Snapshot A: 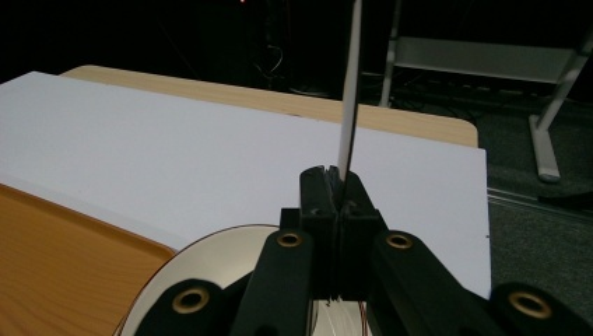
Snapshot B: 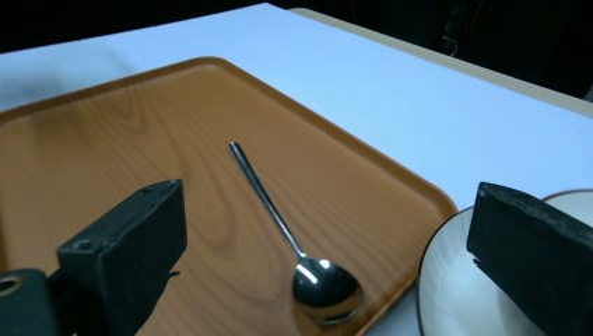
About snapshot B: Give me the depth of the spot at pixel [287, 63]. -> 0.43 meters.
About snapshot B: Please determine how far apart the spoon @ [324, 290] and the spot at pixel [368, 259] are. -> roughly 0.05 meters
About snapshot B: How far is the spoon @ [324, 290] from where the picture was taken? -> 0.16 meters from the camera.
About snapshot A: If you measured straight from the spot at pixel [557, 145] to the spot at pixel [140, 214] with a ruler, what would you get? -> 1.81 meters or so.
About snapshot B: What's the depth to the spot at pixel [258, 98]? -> It's 0.35 meters away.
